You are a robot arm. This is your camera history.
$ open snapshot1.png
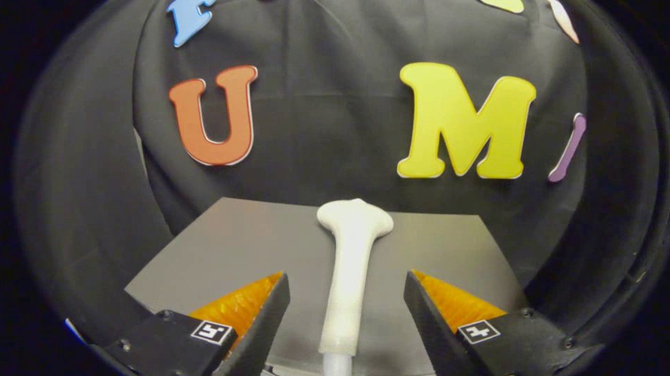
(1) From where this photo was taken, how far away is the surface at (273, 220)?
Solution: 33.0 cm
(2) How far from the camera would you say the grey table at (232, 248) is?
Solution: 26.2 cm
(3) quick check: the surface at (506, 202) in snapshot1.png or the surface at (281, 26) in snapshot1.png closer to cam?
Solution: The surface at (281, 26) in snapshot1.png
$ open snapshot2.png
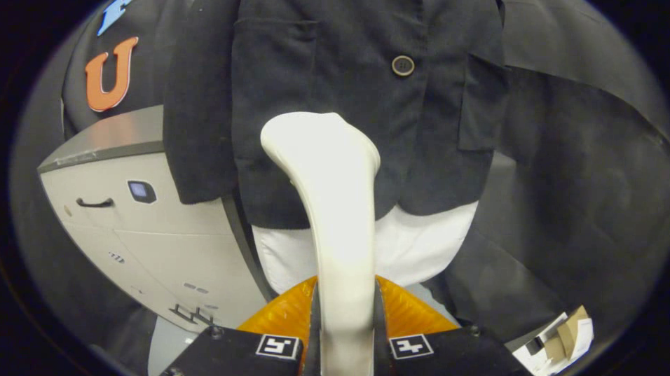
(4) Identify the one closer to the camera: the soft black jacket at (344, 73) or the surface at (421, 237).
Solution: The soft black jacket at (344, 73)
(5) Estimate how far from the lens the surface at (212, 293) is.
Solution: 34.9 cm
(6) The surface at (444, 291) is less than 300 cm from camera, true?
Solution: Yes
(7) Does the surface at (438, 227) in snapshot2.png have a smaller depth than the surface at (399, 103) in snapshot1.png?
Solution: Yes
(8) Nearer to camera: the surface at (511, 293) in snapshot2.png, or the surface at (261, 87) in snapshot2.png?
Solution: The surface at (261, 87) in snapshot2.png
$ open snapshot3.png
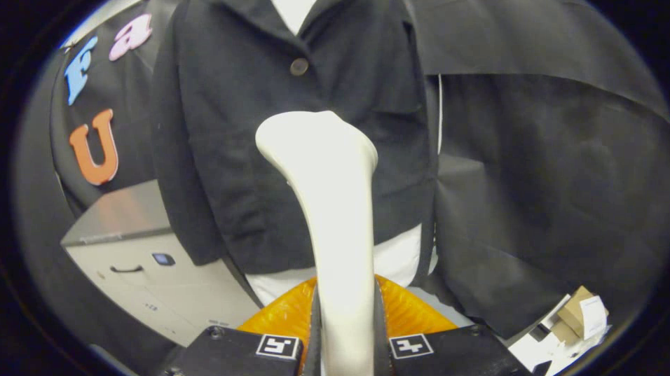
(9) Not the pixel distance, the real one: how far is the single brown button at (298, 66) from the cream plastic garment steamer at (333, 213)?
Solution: 23.5 cm
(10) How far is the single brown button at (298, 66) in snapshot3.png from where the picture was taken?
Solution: 24.4 cm
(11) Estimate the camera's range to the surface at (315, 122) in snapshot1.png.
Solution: 45.3 cm
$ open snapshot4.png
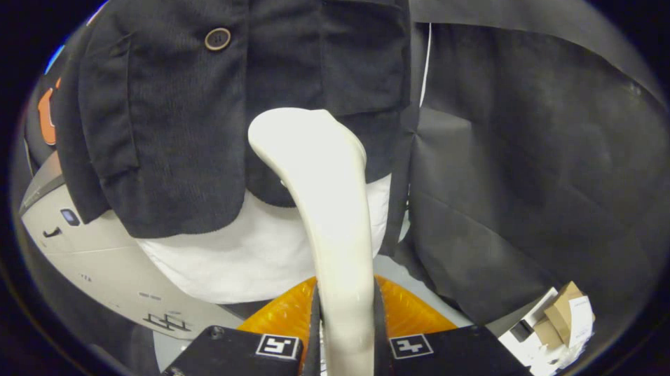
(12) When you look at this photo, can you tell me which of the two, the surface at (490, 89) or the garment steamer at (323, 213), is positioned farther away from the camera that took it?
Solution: The surface at (490, 89)
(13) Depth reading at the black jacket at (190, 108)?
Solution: 14.5 cm
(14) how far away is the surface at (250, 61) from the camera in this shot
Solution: 15.1 cm
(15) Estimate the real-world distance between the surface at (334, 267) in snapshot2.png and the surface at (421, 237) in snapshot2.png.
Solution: 22.2 cm
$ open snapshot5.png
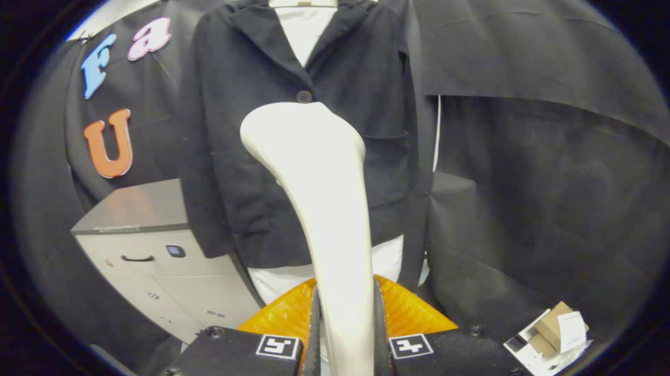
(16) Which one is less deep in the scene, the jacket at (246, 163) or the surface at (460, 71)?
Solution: The jacket at (246, 163)
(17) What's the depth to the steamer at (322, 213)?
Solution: 12.0 cm
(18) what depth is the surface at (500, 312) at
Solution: 65.9 cm
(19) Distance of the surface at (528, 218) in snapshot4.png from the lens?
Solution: 49.5 cm
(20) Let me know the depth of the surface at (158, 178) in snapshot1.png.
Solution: 53.3 cm
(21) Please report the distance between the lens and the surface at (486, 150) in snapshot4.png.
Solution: 58.8 cm
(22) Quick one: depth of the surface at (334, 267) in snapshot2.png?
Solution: 10.7 cm
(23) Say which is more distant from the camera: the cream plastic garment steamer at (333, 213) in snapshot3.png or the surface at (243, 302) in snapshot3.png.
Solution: The surface at (243, 302) in snapshot3.png
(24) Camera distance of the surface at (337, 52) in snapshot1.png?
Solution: 37.7 cm
